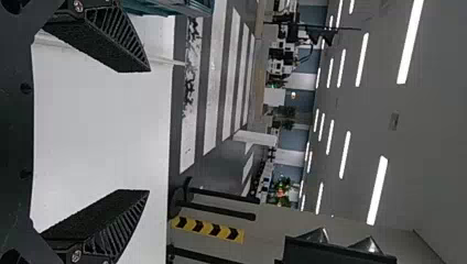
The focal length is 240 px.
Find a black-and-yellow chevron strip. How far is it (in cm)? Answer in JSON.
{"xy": [202, 228], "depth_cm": 249.3}
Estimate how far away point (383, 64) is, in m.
4.404
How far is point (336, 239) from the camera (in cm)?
250.3
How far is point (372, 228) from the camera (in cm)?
273.6
